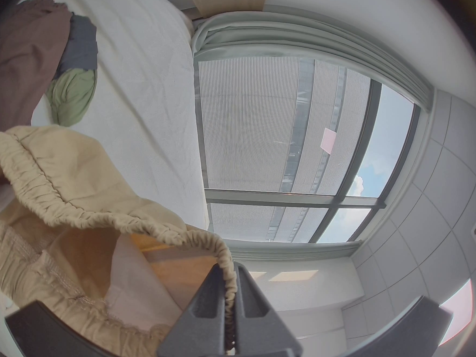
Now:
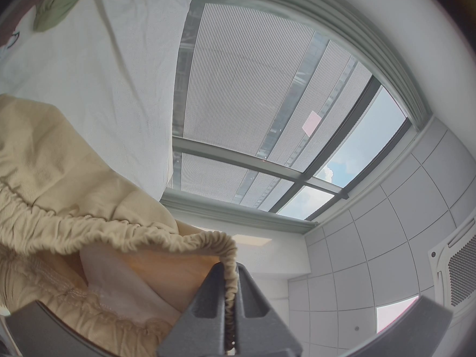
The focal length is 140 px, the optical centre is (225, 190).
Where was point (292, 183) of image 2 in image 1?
[326, 209]
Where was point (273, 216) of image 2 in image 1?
[314, 246]
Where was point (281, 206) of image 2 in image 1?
[319, 234]
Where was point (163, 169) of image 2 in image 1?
[201, 222]
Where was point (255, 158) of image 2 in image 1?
[282, 193]
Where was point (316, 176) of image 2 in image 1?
[349, 194]
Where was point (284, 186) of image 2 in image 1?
[319, 213]
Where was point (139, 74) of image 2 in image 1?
[169, 146]
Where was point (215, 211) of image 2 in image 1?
[255, 252]
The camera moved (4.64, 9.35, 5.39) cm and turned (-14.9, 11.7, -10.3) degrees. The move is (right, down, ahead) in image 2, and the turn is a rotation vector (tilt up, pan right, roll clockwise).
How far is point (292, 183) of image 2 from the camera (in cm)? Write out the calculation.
Match in image 1: (326, 209)
Lens distortion: too large to triangulate
Depth by eye: about 174.1 cm
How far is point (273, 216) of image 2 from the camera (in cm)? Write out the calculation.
Match in image 1: (314, 246)
Lens distortion: too large to triangulate
Depth by eye: about 212.8 cm
